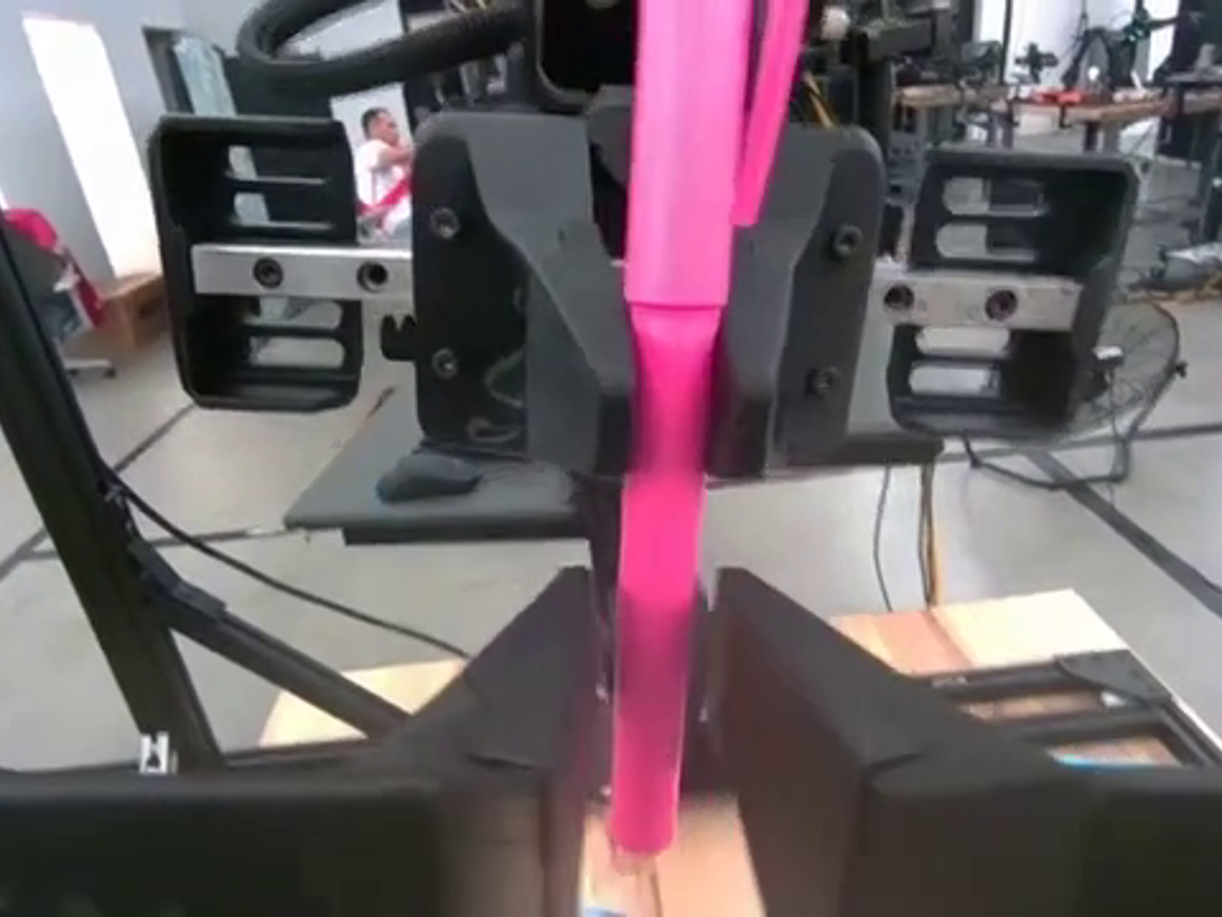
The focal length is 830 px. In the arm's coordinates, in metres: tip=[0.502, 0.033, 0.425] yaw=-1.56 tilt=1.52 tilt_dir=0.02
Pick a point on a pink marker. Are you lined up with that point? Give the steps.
Pink marker: at (668, 383)
Spot straight below the gripper: (657, 603)
Error right in the picture ≈ 0.003 m
Error up in the picture ≈ -0.003 m
Picture right, in the arm's axes = (cos(yaw), sin(yaw)) = (cos(-1.56), sin(-1.56)) = (0.011, -1.000)
Picture up, in the arm's axes = (-sin(yaw), cos(yaw)) = (1.000, 0.011)
Move = error right × picture right + error up × picture up = 0.003 × (0.011, -1.000) + (-0.003) × (1.000, 0.011) = (-0.003, -0.003) m
Goal = tip + move = (0.502, 0.033) + (-0.003, -0.003) = (0.499, 0.030) m
Distance to move = √((-0.003)² + (-0.003)²) = 0.004 m
Lined up (within 0.02 m)? 0.004 < 0.02, so yes
